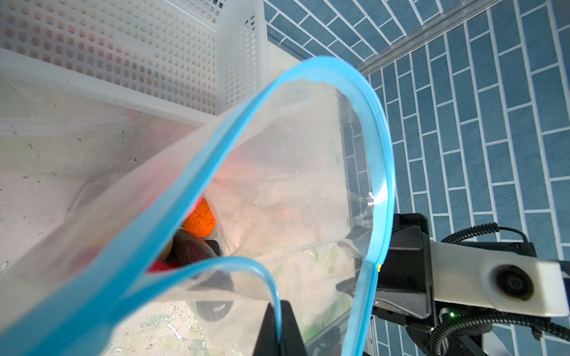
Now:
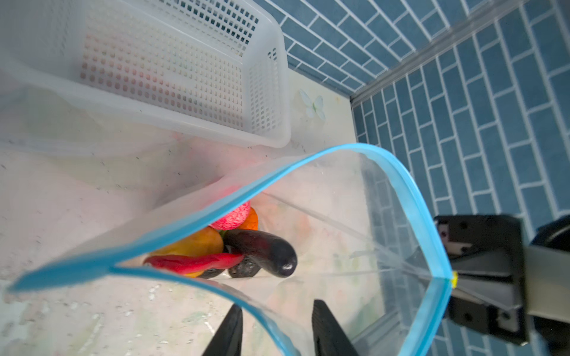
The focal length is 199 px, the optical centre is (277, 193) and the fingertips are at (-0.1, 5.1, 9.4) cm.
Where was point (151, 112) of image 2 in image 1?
[83, 84]
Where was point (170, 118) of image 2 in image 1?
[109, 92]
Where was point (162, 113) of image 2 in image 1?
[98, 86]
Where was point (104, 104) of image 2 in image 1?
[16, 69]
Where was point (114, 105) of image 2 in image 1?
[31, 71]
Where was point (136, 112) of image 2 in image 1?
[62, 82]
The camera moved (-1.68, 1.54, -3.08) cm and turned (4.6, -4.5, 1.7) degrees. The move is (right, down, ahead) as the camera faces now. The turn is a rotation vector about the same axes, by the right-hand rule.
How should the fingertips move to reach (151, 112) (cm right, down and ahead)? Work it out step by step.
Match in image 1: (83, 84)
Lens distortion: small
Corrected for the turn = (83, 84) rotated by (-4.6, 4.5, -1.7) degrees = (115, 115)
Disparity in x = 115 - 151 = -36 px
Pixels from centre = 115 - 277 = -162 px
Depth = (focal length × move right - pixels from centre × move ahead) / disparity = (199 × (-1.68) - (-162) × (-3.08)) / (-36) = (-334.32 - 498.96) / (-36) = -833.28 / (-36) = 23.1 cm
Right of the camera ≈ -14.6 cm
Down from the camera ≈ -8.9 cm
From the fingertips = (right, down, depth) - fingertips = (-14.6, -8.9, 23.1) - (-0.1, 5.1, 9.4) = (-14.5, -14.0, 13.7) cm
Is that point where the fingertips would close? no
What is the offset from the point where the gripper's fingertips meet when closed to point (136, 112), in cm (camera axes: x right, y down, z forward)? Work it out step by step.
Match in image 1: (62, 82)
Lens distortion: small
Corrected for the turn = (62, 82) rotated by (-4.6, 4.5, -1.7) degrees = (98, 115)
Disparity in x = 98 - 136 = -38 px
Pixels from centre = 98 - 277 = -179 px
Depth = (focal length × move right - pixels from centre × move ahead) / disparity = (199 × (-1.68) - (-179) × (-3.08)) / (-38) = (-334.32 - 551.32) / (-38) = -885.64 / (-38) = 23.3 cm
Right of the camera ≈ -16.5 cm
Down from the camera ≈ -9.0 cm
From the fingertips = (right, down, depth) - fingertips = (-16.5, -9.0, 23.3) - (-0.1, 5.1, 9.4) = (-16.4, -14.1, 13.9) cm
Is that point where the fingertips would close? no
